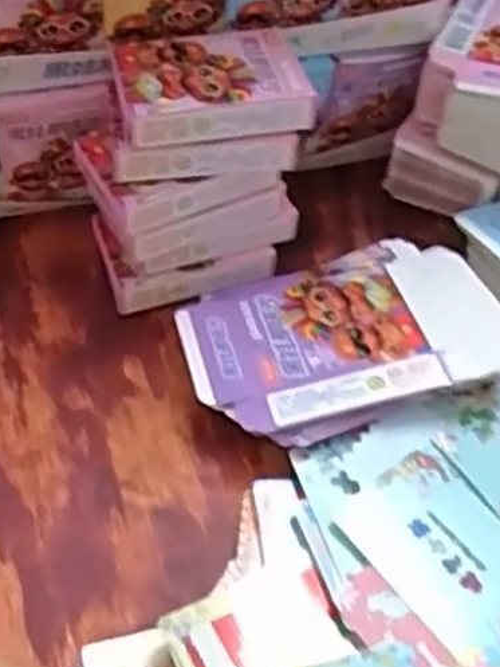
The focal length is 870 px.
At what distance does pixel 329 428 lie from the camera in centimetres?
43.5

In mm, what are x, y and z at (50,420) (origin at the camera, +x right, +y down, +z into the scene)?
(-103, 44, 455)

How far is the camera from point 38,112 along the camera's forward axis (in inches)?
18.47

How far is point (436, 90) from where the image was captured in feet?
1.622

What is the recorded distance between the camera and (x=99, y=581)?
0.408 m

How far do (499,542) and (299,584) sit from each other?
0.092 meters

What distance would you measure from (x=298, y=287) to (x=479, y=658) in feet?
0.639

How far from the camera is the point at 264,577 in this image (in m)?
0.403

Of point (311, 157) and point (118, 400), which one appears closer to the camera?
point (118, 400)

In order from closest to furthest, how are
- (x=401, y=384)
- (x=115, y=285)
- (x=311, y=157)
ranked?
(x=401, y=384) < (x=115, y=285) < (x=311, y=157)

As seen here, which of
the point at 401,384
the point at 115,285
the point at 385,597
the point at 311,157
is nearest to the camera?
the point at 385,597

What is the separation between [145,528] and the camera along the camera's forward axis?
1.411 ft

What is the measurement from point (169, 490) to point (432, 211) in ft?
0.819

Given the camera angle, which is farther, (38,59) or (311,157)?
(311,157)

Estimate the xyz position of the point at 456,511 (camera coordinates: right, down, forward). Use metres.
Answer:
(0.093, 0.079, 0.419)

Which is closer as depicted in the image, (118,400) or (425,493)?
(425,493)

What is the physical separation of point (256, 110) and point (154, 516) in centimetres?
20.0

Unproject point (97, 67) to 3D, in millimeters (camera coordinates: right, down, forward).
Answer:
(-83, -144, 455)

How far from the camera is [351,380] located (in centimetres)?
44.2

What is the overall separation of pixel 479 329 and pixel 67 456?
22.1 cm

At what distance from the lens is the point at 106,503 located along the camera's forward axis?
433 millimetres

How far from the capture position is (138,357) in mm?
479
